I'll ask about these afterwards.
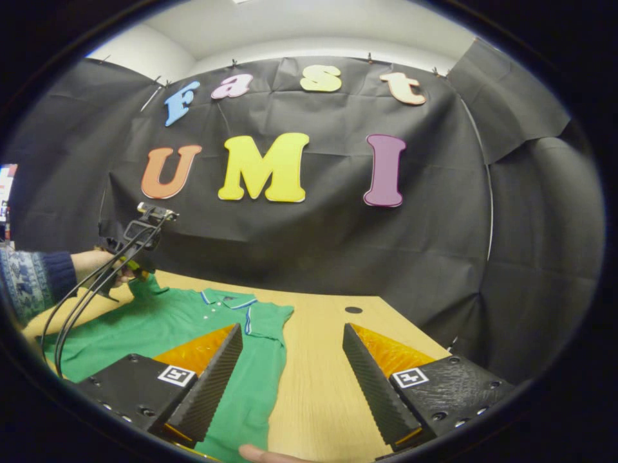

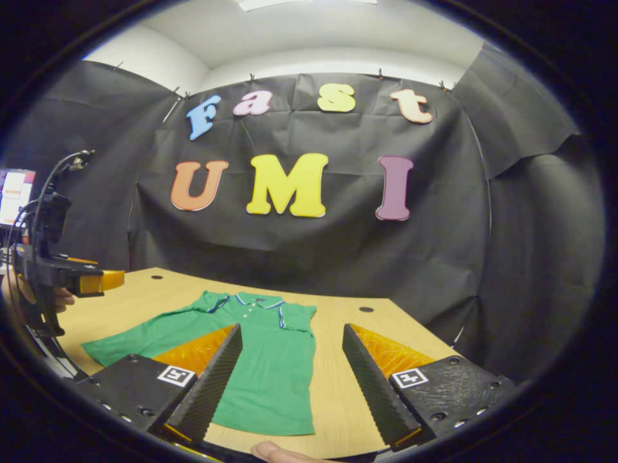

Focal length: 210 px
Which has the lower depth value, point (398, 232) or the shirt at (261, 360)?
shirt at (261, 360)

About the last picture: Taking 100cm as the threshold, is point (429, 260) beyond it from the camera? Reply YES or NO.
NO

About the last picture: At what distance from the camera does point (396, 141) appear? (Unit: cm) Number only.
80.7

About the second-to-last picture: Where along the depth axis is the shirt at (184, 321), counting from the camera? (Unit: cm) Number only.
36.2

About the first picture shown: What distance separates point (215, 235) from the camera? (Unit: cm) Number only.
73.5

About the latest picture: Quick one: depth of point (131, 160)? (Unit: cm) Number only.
79.0

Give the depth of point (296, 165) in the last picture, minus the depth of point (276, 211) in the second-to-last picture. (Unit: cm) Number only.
13.7

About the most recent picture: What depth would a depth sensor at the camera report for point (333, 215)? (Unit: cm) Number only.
84.0

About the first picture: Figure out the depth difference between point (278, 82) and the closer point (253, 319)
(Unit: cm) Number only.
30.9

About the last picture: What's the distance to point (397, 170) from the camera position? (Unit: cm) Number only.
79.4

